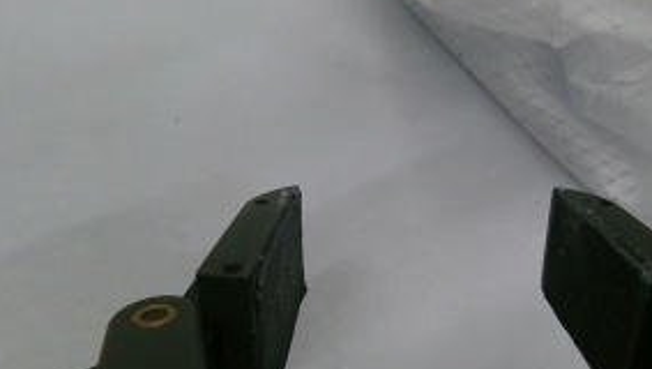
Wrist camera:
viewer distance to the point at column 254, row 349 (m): 0.073
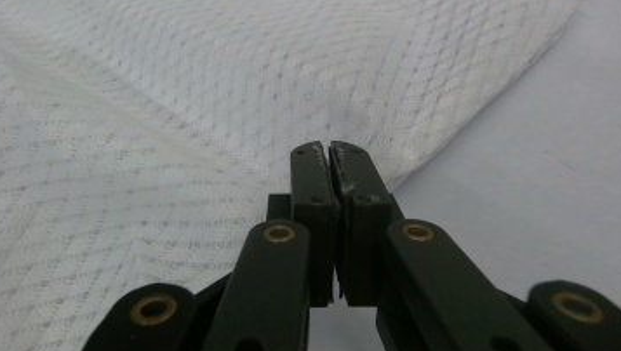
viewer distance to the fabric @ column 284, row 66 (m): 0.146
